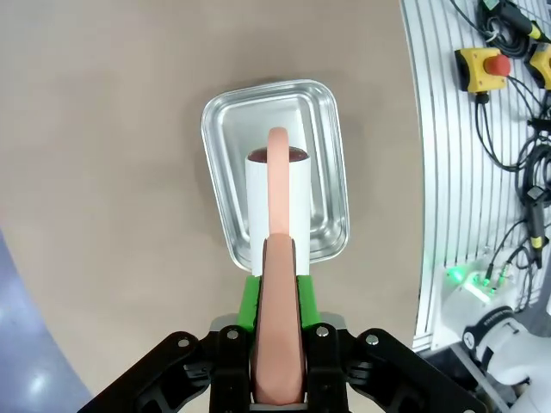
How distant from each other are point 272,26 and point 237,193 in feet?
0.618

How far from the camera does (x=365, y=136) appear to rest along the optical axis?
0.345 metres

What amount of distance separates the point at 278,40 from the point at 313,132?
110 millimetres

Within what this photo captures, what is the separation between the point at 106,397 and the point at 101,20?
36.9 cm

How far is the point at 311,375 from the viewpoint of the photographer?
87 millimetres

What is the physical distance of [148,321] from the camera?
39.9cm

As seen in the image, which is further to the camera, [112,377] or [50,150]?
[112,377]

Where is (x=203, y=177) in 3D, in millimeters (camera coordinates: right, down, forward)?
(-80, -38, 344)

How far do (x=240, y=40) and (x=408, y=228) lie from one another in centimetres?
31.0

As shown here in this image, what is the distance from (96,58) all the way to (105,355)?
431 mm

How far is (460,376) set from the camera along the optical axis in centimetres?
164.7

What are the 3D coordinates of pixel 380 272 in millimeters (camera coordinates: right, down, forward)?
(144, 84, 408)

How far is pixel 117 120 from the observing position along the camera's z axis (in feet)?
1.023

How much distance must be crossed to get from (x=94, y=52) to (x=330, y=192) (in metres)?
0.320

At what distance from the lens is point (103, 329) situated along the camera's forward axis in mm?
399

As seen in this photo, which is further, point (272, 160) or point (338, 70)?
point (338, 70)

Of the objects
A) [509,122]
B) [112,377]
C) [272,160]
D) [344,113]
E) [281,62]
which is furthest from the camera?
[509,122]

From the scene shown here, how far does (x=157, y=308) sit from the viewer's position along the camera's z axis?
39.3 centimetres

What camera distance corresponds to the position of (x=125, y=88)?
302 mm

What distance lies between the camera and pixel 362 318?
43.1 cm

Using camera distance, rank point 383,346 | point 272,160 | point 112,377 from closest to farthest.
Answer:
point 383,346
point 272,160
point 112,377

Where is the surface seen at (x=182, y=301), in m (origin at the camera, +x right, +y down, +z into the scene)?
(-0.123, 0.120, 0.392)
